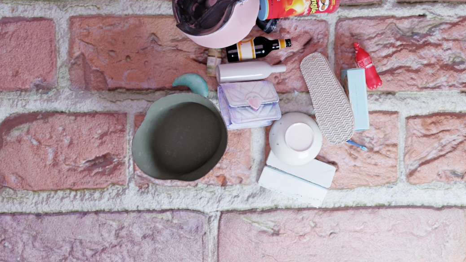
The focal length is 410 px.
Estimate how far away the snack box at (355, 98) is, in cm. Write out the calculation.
Edge pixels: (352, 68), (360, 131)
Real size ≈ 17.8 cm
Apparent size = √((360 − 352)² + (131 − 68)²) = 64 px
Depth = focal length × real size / apparent size = 410 × 17.8 / 64 = 114.0 cm
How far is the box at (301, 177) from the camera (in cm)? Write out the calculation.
Edge pixels: (266, 162), (330, 186)
Real size ≈ 19.8 cm
Apparent size = √((330 − 266)² + (186 − 162)²) = 68 px
Depth = focal length × real size / apparent size = 410 × 19.8 / 68 = 119.4 cm
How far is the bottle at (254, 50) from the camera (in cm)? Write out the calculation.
Edge pixels: (226, 53), (290, 40)
Real size ≈ 18.3 cm
Apparent size = √((290 − 226)² + (53 − 40)²) = 65 px
Depth = focal length × real size / apparent size = 410 × 18.3 / 65 = 115.4 cm
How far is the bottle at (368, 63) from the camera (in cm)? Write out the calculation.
Edge pixels: (355, 42), (376, 88)
Real size ≈ 14.4 cm
Apparent size = √((376 − 355)² + (88 − 42)²) = 51 px
Depth = focal length × real size / apparent size = 410 × 14.4 / 51 = 115.8 cm
